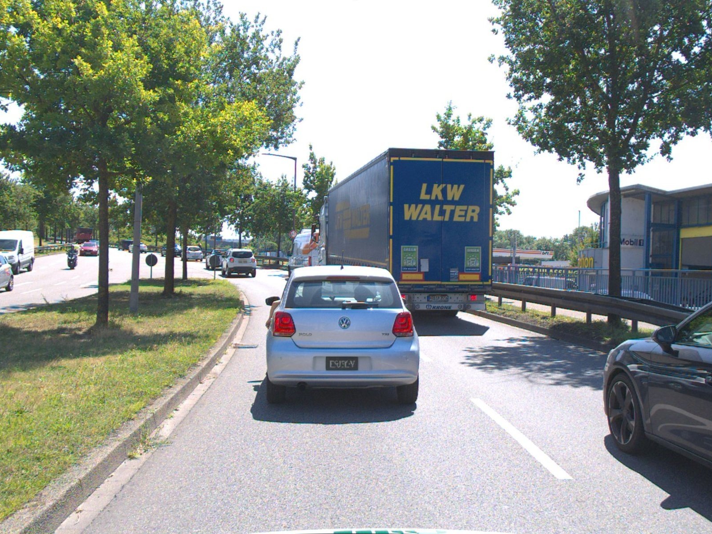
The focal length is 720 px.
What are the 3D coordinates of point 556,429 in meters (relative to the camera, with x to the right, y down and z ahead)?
(1.87, 1.45, 6.75)

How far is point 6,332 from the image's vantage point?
1348 centimetres

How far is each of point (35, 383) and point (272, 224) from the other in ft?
216

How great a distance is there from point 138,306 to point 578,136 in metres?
12.6

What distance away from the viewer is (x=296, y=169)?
57130mm

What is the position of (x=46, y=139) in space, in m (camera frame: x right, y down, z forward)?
(-5.09, -2.00, 11.75)

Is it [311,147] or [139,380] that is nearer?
[139,380]

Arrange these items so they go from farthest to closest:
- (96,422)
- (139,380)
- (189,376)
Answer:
(189,376) > (139,380) > (96,422)

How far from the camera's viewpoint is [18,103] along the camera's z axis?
12.4 metres

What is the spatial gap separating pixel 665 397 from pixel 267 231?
229 feet

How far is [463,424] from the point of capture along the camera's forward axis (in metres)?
6.87

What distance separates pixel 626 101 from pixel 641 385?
9248 mm

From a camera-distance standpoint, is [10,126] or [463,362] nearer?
[463,362]

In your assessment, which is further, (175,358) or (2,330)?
(2,330)

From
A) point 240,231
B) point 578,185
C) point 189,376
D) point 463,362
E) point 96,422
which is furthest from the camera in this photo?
point 240,231

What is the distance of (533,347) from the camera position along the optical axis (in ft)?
43.1

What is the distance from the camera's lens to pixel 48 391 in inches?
299

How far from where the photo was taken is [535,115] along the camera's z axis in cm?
1741

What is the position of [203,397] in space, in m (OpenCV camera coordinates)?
(-1.74, 1.42, 8.19)

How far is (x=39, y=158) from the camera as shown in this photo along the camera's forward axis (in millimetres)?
12083

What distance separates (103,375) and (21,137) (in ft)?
16.8

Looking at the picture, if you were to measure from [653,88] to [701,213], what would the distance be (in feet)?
93.3

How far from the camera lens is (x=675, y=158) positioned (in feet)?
48.9
